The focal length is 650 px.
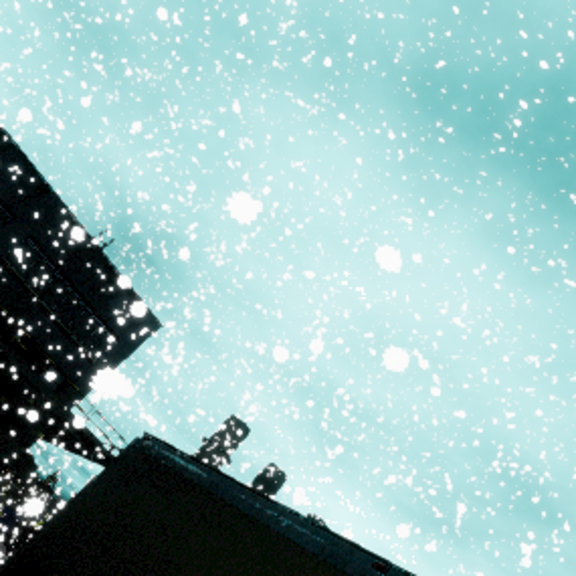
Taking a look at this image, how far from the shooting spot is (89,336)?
3529cm

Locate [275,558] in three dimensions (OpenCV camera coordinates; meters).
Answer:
(-0.08, 2.17, 5.11)

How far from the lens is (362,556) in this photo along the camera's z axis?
4.66 meters

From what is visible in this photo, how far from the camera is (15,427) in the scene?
32784 millimetres

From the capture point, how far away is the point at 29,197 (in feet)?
111

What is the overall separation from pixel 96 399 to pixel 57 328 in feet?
77.1

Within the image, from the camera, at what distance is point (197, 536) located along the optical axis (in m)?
5.96

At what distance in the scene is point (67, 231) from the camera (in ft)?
114

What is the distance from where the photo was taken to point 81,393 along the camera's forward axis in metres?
34.5

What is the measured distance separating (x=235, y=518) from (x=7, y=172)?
31.3 meters

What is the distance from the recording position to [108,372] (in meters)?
3.59

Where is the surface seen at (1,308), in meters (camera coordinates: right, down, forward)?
(-12.49, 0.98, 29.63)

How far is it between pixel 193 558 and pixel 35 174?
1247 inches

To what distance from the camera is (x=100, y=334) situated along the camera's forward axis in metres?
35.6

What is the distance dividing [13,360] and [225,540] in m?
26.9

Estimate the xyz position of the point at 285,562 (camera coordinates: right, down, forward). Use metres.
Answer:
(0.00, 2.16, 5.01)

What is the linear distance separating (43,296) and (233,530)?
99.3 feet

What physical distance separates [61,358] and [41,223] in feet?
22.8
